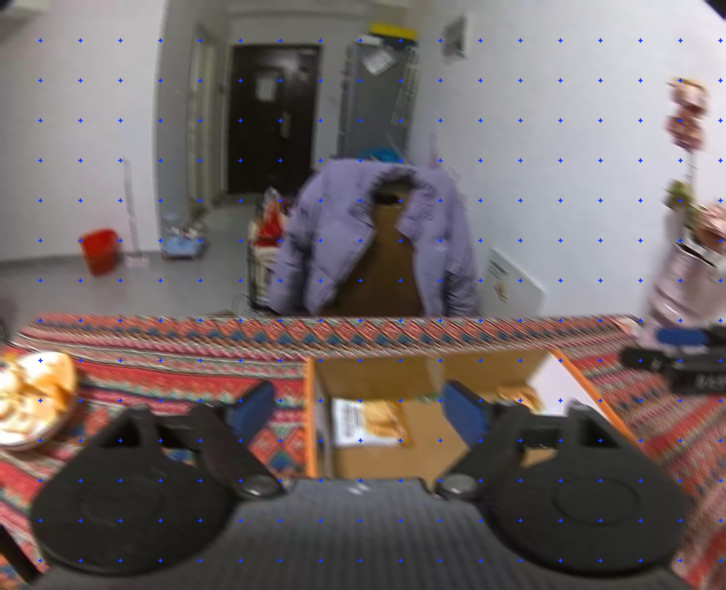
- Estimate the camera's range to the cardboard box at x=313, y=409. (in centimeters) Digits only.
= 29.1
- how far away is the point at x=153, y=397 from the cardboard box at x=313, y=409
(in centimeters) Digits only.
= 21.7
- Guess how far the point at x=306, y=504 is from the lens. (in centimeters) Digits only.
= 5.3
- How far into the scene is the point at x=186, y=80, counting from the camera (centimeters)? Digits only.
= 222.8
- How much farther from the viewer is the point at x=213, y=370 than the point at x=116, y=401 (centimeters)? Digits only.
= 8.3
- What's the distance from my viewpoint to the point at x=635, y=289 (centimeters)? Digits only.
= 70.3
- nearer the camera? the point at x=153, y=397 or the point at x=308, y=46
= point at x=153, y=397
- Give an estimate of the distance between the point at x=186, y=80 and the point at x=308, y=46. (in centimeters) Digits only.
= 192.4
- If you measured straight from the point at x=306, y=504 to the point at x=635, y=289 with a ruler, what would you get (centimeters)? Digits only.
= 100.2
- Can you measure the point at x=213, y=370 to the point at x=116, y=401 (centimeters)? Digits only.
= 13.9
